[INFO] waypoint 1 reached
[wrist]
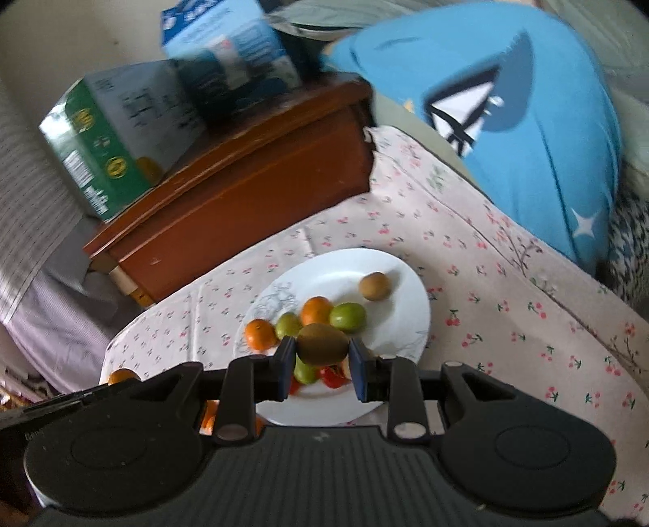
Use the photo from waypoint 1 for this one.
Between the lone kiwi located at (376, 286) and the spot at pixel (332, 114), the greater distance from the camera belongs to the spot at pixel (332, 114).
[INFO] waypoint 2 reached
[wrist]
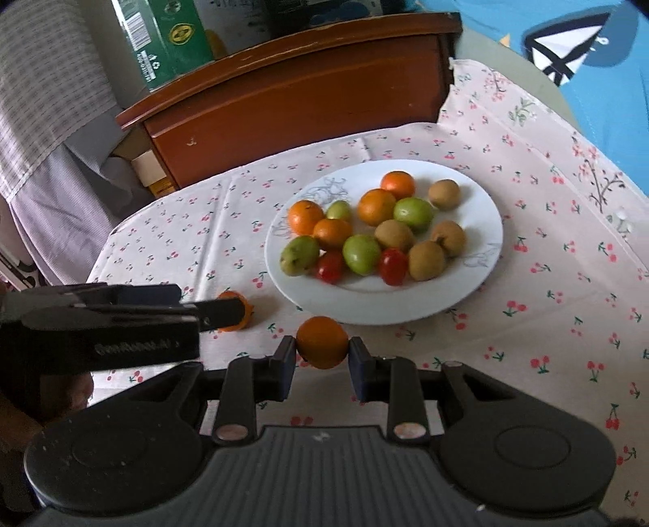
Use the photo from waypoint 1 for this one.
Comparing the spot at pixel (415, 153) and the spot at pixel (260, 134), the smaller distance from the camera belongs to the spot at pixel (415, 153).
